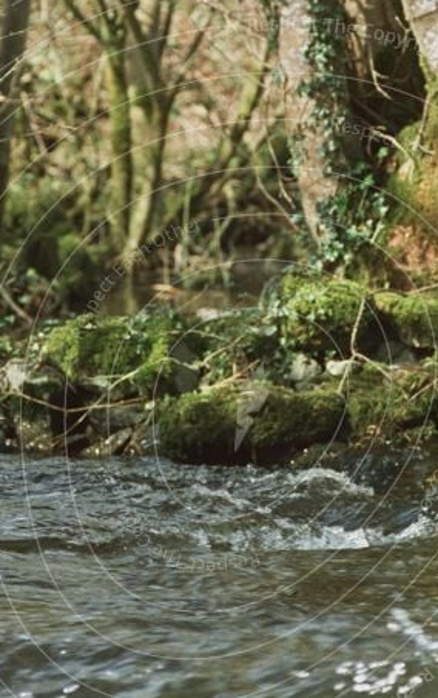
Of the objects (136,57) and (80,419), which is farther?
(136,57)

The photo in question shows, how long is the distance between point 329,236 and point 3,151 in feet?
10.7

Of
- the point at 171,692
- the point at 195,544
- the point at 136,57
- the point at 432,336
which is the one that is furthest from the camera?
the point at 136,57

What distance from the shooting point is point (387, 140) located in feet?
36.4

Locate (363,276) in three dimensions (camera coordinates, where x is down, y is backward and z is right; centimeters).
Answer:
(-51, -1075, 103)

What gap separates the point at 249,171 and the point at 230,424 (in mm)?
7744

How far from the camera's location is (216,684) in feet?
18.4

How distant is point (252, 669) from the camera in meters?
5.74

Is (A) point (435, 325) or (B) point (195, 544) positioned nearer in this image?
(B) point (195, 544)

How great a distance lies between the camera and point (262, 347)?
10129 millimetres

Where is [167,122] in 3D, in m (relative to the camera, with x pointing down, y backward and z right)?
(-2.42, -16.32, -0.55)

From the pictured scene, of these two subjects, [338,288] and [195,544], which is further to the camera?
[338,288]

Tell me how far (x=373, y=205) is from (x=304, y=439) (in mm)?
2276

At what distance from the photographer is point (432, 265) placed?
1060 cm

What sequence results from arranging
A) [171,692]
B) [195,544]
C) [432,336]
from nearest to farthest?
[171,692], [195,544], [432,336]

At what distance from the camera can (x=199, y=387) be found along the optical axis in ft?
33.0

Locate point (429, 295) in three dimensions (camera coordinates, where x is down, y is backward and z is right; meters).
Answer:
(-0.37, -10.39, 1.45)

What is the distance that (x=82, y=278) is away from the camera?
15.2 m

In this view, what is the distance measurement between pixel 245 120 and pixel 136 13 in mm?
1754

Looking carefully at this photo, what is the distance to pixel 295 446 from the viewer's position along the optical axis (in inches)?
367

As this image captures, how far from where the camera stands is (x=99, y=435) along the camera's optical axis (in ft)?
32.7

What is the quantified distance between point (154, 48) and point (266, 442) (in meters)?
7.84

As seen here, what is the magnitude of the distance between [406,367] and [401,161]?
190 centimetres
